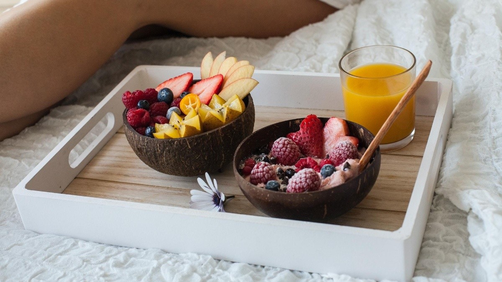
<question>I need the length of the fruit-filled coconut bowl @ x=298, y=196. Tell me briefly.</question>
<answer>Approximately 13.0 centimetres.</answer>
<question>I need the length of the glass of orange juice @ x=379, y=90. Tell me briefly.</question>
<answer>Approximately 11.3 centimetres.</answer>
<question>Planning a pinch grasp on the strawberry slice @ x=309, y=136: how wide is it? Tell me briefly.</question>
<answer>3.3 centimetres</answer>
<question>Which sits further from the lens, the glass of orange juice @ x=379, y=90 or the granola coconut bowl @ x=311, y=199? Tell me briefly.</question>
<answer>The glass of orange juice is more distant.</answer>
